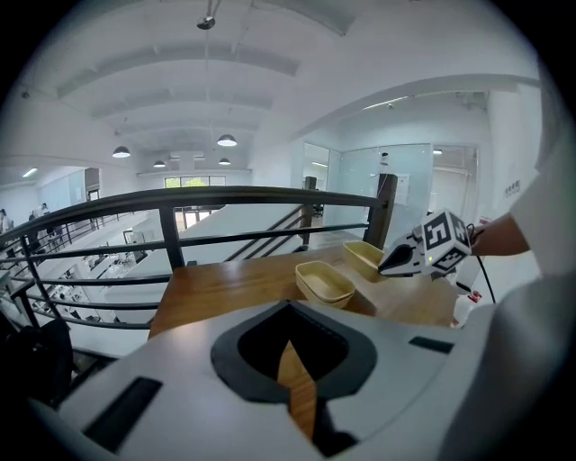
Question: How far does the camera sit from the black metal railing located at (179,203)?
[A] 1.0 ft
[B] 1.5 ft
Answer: [B]

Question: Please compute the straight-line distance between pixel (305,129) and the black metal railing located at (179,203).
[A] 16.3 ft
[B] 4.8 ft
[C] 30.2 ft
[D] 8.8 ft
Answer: [D]

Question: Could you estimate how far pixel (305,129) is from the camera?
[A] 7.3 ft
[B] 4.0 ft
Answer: [A]

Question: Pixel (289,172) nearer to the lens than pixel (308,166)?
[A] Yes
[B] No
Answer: [A]

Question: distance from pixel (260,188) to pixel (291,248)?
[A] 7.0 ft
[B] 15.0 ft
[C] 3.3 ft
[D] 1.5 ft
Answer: [A]

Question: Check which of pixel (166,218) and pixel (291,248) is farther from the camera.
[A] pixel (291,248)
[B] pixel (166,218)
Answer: [A]

